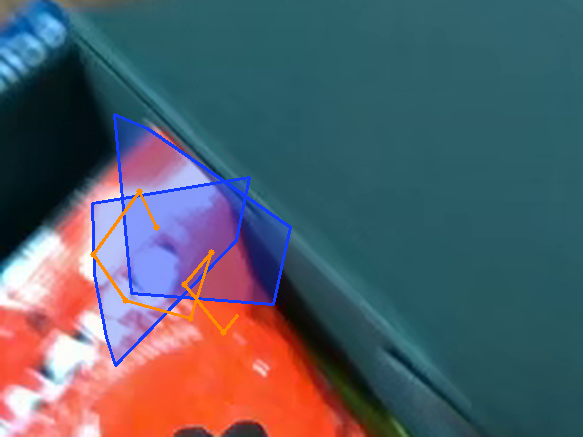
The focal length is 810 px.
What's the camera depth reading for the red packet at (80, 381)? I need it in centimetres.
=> Somewhere near 18.9 cm.
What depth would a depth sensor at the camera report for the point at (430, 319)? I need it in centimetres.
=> Roughly 18.0 cm.
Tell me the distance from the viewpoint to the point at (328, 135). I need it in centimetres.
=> About 21.1 cm from the camera.
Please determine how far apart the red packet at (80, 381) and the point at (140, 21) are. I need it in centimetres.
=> About 9.9 cm.
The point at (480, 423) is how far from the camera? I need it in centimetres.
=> 17.1 cm or so.
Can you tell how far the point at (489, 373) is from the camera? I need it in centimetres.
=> Maybe 17.5 cm.
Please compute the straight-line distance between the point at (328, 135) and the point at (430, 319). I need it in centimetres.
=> Somewhere around 5.7 cm.
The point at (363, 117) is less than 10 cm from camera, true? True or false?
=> false
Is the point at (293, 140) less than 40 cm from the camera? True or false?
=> true
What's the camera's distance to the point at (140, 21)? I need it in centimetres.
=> It's 22.1 cm away.
